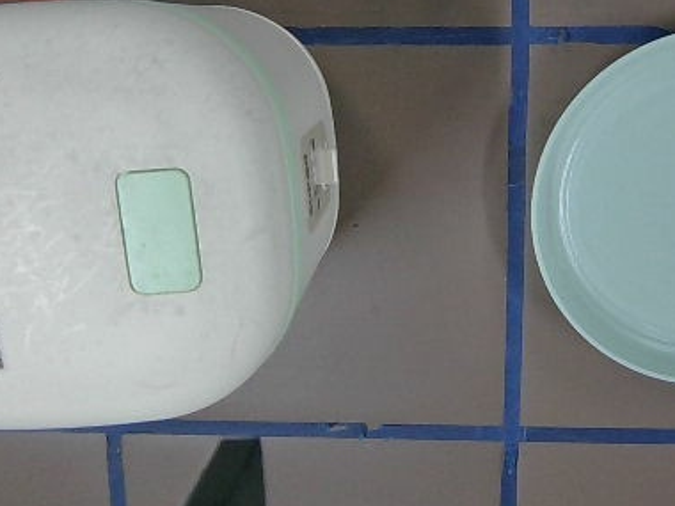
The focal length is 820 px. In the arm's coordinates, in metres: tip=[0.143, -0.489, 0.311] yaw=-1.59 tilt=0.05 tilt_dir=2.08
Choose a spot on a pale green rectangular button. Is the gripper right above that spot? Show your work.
Pale green rectangular button: pixel (157, 213)
Where the gripper would land: (496, 186)
Gap right in the image ~ -0.120 m
Gap up in the image ~ 0.024 m (measured in the arm's xy plane; from this camera angle, the point appears below the landing spot)
Image right, in the arm's axes = (cos(yaw), sin(yaw)) = (cos(-1.59), sin(-1.59)) = (-0.019, -1.000)
Image up, in the arm's axes = (-sin(yaw), cos(yaw)) = (1.000, -0.019)
Move = gap right * image right + gap up * image up = -0.120 * (-0.019, -1.000) + 0.024 * (1.000, -0.019) = (0.026, 0.120) m
Target = tip + move = (0.143, -0.489) + (0.026, 0.120) = (0.169, -0.369) m
Length of the move = sqrt(0.026**2 + 0.120**2) = 0.123 m
Lined up (within 0.02 m)? 0.123 >= 0.02, so no
